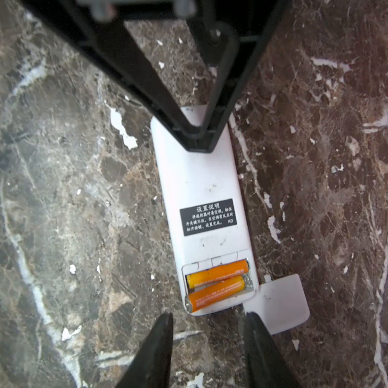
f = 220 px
**Give the distance from the end effector fingertips to the batteries at (216,282). Give it in inches. Digits only.**
2.2

**How far off is the remote control at (204,181) from the hand's fingertips, in inches? Digits only.**
3.3

**What left-right shift would put the TCP in line with the detached cover at (278,304), in inches? Digits only. Count left as positive.**
-2.2

**From the tips of the fingers, how far forward along the approach axis is the detached cover at (278,304), in inches? Digits only.**
2.1

